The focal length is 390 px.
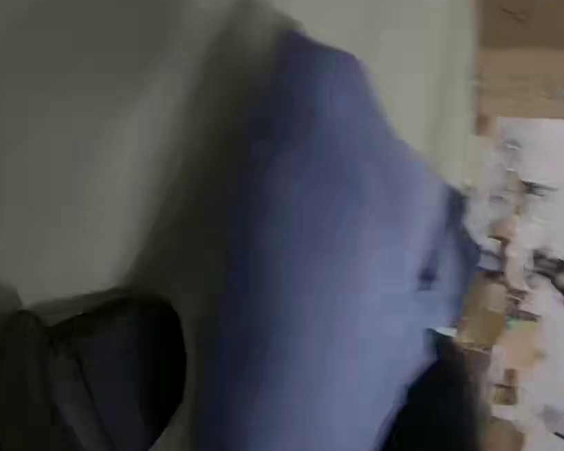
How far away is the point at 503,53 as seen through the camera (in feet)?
2.439

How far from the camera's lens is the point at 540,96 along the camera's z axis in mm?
926

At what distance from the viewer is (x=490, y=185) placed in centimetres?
88.6

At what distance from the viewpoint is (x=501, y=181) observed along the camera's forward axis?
891mm

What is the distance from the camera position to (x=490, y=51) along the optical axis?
0.753 m

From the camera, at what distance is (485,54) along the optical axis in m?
0.782

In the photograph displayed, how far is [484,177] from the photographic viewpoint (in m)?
0.887

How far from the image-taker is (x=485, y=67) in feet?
2.771

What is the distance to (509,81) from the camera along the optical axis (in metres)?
0.891
